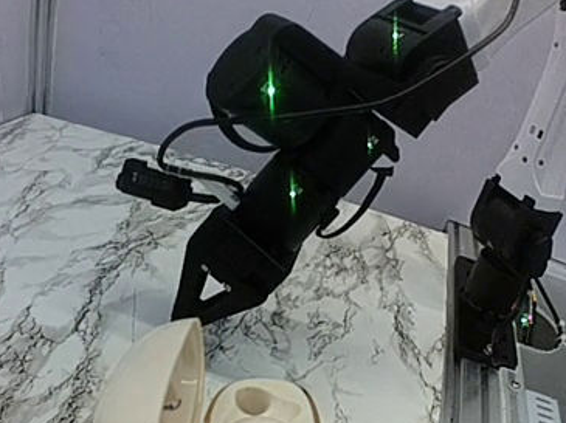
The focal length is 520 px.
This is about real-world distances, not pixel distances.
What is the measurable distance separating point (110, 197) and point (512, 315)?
48.6 cm

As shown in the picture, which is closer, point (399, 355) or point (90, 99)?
point (399, 355)

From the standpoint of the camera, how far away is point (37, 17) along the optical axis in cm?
79.0

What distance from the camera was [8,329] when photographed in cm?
38.4

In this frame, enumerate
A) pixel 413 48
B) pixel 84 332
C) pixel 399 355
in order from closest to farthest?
pixel 413 48 → pixel 84 332 → pixel 399 355

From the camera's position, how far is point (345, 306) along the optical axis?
0.512 m

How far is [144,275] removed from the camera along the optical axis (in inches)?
19.34

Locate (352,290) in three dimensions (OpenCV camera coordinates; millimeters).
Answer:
(73, 82, 540)

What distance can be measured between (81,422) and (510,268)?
417 millimetres

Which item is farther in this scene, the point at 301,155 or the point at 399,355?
the point at 399,355

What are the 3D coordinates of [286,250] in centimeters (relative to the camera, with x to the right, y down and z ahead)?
(0.2, 2.7, 35.8)

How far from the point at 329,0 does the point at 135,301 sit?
1.578ft

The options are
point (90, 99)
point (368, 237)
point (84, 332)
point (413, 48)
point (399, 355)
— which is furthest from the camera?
point (90, 99)

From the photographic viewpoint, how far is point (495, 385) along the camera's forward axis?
0.452 metres

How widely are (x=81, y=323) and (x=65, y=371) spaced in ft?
0.187

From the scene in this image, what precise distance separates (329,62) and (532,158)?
0.254 m

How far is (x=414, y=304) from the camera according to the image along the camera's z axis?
53.9cm

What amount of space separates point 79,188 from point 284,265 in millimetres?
372

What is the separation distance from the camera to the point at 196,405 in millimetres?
97

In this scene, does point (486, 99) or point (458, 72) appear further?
point (486, 99)

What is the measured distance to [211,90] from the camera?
1.037 feet

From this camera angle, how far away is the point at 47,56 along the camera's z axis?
2.734ft

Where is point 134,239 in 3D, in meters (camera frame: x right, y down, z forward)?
(-0.158, 0.029, 0.542)
